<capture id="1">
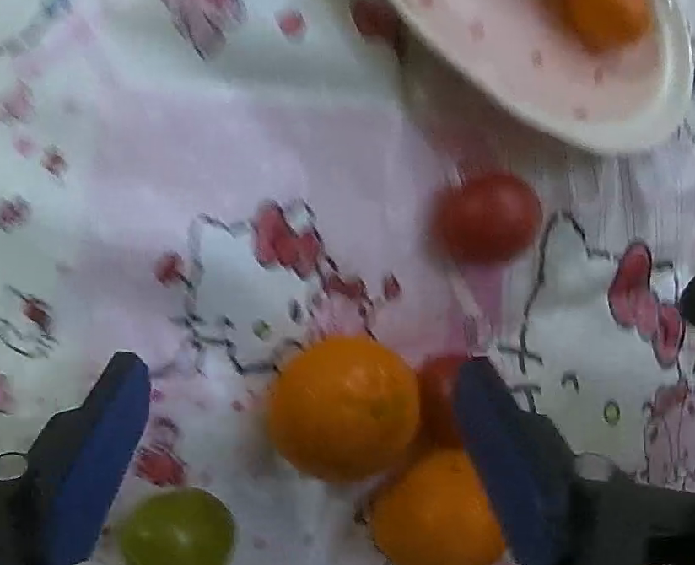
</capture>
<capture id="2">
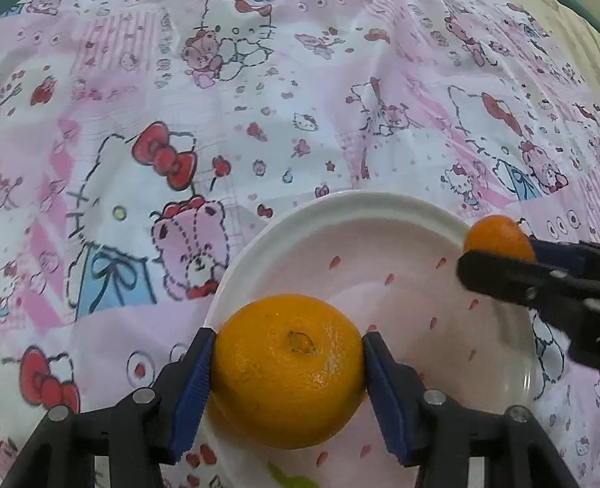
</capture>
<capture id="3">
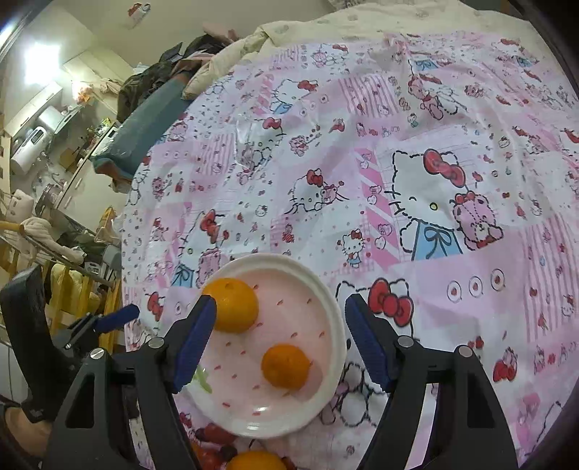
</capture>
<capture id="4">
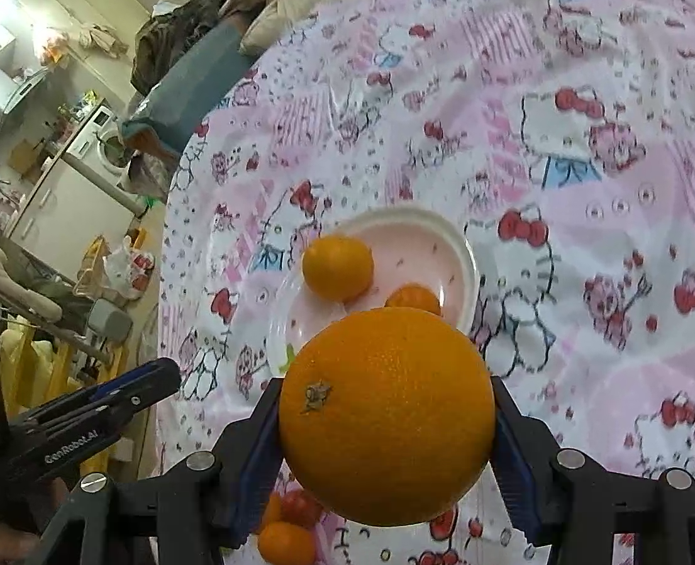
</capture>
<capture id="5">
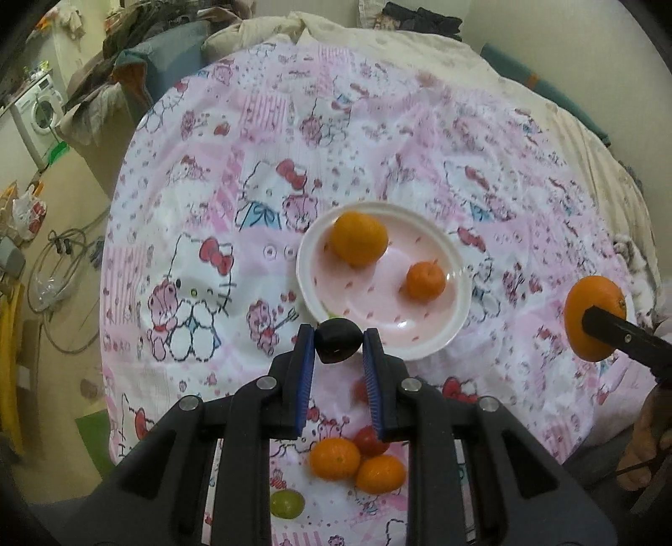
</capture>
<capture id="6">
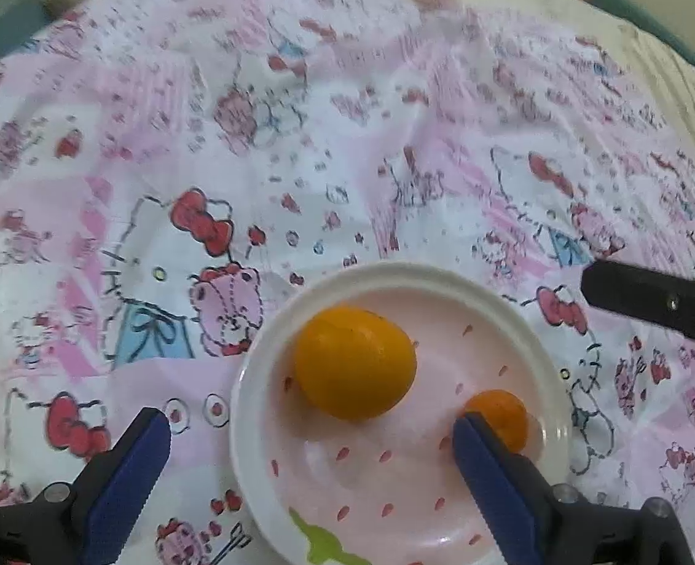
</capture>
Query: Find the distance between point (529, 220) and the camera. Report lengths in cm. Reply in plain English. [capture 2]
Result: Its depth is about 20.1 cm.
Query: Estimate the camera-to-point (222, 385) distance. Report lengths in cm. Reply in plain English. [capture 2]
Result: Close to 9.3 cm.
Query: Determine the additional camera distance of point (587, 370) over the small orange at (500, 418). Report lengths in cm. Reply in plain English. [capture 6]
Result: Roughly 4.2 cm.
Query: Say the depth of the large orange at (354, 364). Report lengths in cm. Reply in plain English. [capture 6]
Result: 17.4 cm or so.
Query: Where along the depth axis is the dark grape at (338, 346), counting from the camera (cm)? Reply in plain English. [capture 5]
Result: Maybe 11.6 cm.
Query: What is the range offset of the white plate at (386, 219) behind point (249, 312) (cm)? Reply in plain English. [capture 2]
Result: Around 7.2 cm deeper.
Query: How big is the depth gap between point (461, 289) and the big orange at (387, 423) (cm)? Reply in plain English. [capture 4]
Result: It's 20.0 cm farther away.
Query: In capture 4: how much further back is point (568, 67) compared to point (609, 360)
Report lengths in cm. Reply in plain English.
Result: 11.0 cm more distance.
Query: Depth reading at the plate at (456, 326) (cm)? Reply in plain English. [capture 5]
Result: Maybe 24.8 cm.
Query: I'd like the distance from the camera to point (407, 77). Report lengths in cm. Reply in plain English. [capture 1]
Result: It's 16.8 cm away.
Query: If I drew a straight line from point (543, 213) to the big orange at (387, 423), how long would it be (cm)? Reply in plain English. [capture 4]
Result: Just about 24.6 cm.
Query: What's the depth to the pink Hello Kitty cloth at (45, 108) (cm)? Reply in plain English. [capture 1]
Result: It's 12.3 cm away.
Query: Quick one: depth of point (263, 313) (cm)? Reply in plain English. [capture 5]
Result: Estimated at 23.9 cm.
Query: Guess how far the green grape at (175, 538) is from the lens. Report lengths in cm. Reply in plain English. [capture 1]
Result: The green grape at (175, 538) sits about 11.8 cm away.
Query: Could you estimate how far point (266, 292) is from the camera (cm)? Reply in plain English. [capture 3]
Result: Point (266, 292) sits about 24.6 cm away.
